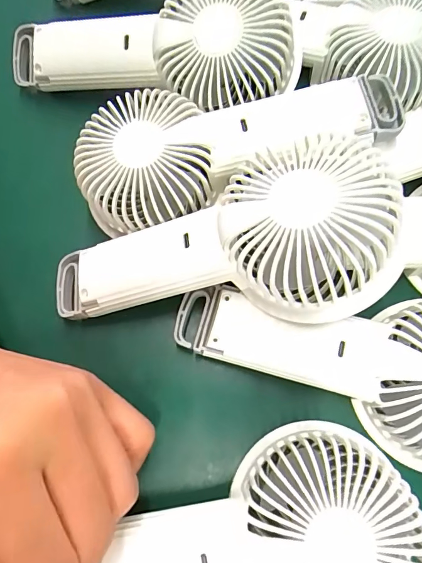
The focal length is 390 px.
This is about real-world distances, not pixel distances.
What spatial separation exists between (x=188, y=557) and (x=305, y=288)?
0.13m

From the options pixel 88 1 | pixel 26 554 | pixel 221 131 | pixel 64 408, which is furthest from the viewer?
pixel 88 1

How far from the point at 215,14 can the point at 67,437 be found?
8.93 inches

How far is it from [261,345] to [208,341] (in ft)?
0.09

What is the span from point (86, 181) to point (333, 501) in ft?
0.64

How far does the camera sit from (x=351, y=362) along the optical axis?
0.19 m

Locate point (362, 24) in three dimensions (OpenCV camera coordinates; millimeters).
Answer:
(92, -156, 235)

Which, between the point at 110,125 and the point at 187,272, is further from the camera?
the point at 110,125

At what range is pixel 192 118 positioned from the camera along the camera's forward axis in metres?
0.21

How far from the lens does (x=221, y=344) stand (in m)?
0.20

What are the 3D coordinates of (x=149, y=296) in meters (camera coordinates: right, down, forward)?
(-0.032, 0.008, 0.200)

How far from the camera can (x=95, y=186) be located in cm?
20.9

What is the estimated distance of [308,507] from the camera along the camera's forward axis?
16.7 cm

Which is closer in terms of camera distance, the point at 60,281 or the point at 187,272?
the point at 187,272

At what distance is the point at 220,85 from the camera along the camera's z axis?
234 millimetres

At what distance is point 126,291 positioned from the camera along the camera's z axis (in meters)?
0.20

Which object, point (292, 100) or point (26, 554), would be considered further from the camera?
point (292, 100)

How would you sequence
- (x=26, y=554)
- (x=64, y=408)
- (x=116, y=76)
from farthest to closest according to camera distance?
(x=116, y=76), (x=64, y=408), (x=26, y=554)

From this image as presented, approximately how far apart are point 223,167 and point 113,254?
7.6 cm

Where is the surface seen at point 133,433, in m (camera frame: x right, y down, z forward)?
(-0.036, 0.071, 0.180)

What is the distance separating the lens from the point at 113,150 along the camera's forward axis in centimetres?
20.7

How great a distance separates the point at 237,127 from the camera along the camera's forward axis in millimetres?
211

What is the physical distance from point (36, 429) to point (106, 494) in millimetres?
44
